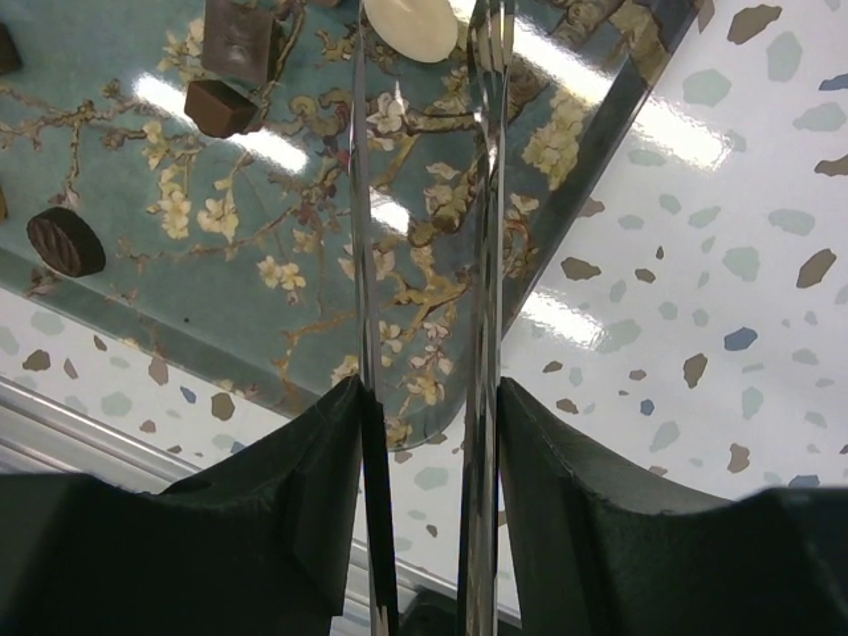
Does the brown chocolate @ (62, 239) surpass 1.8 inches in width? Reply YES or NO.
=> NO
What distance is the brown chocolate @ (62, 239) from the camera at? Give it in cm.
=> About 24.8 centimetres
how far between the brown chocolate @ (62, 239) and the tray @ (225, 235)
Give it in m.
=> About 0.077 metres
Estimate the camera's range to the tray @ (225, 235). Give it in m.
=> About 0.254 metres
